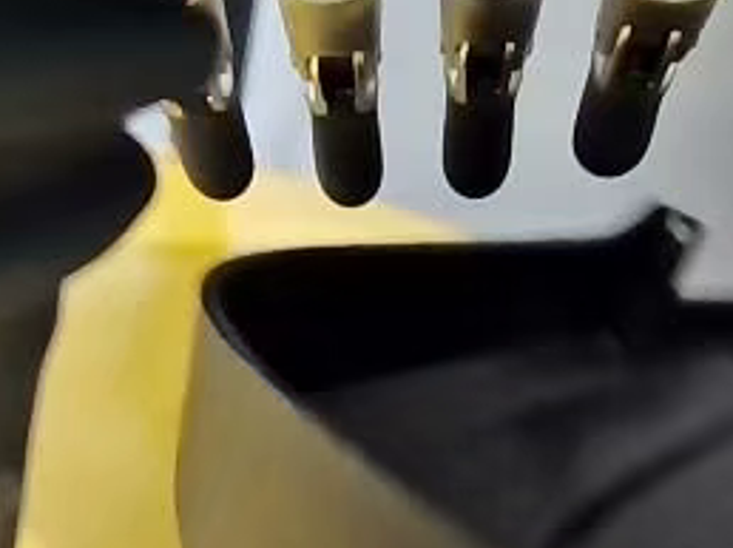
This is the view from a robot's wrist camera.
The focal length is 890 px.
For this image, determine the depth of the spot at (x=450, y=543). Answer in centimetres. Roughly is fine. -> Depth: 12 centimetres.
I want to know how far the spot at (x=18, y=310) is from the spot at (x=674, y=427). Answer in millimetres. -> About 221 millimetres apart.
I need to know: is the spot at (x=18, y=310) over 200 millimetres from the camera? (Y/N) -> N.
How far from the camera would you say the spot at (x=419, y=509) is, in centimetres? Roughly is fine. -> Looks like 12 centimetres.
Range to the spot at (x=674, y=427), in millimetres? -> Somewhere near 263 millimetres.
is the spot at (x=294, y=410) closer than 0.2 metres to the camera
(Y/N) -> Y.
